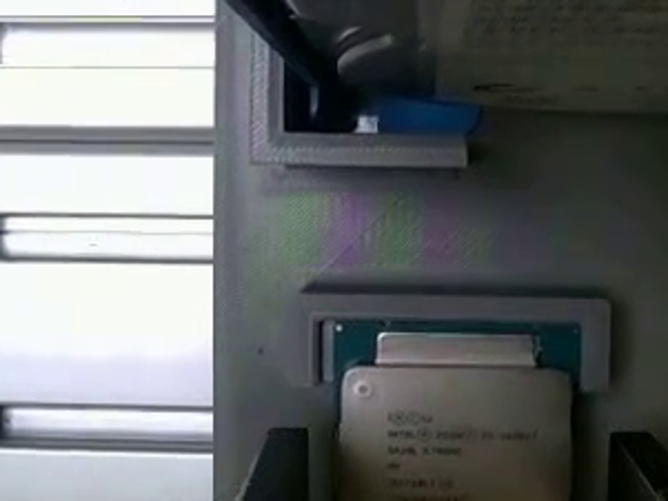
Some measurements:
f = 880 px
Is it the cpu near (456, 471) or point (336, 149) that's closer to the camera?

Point (336, 149)

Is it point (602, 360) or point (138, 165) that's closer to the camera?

Point (602, 360)

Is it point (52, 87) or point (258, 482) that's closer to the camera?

Point (258, 482)

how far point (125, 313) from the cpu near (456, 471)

2.9 inches

